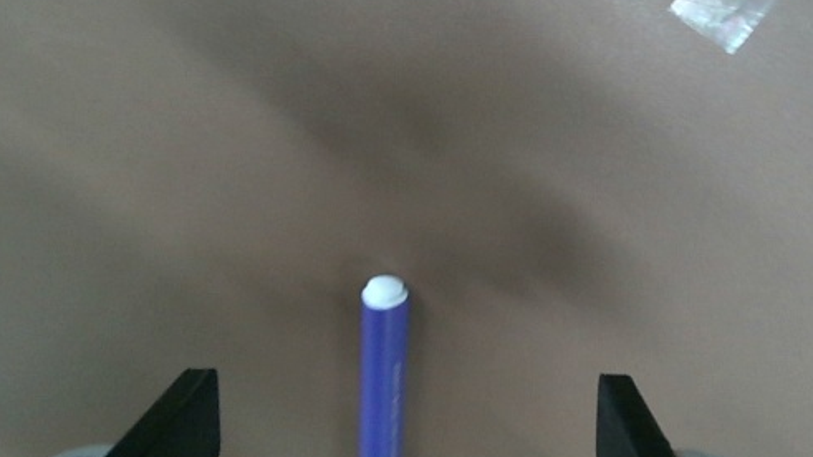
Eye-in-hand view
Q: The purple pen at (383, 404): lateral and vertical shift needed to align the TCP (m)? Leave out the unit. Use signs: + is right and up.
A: [-0.014, -0.036]
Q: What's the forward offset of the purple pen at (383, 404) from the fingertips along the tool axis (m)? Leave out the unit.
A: 0.060
